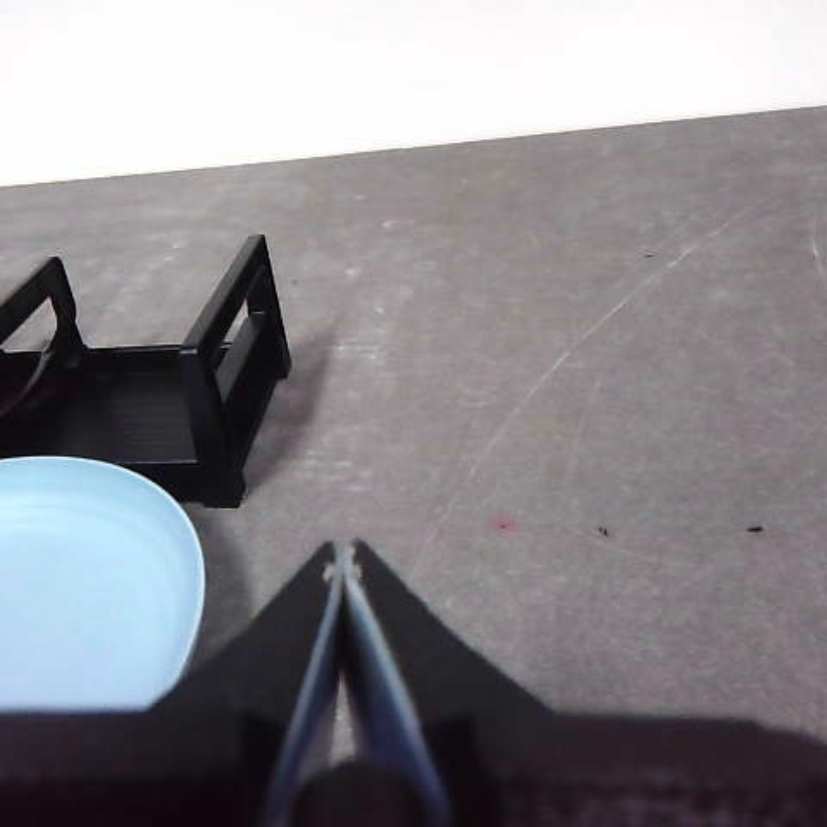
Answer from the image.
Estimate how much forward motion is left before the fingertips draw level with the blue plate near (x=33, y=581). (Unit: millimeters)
Around 164 mm to go.
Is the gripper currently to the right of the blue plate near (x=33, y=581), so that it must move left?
yes
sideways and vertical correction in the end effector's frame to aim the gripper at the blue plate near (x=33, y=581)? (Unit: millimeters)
You'd move 126 mm left and 105 mm down.
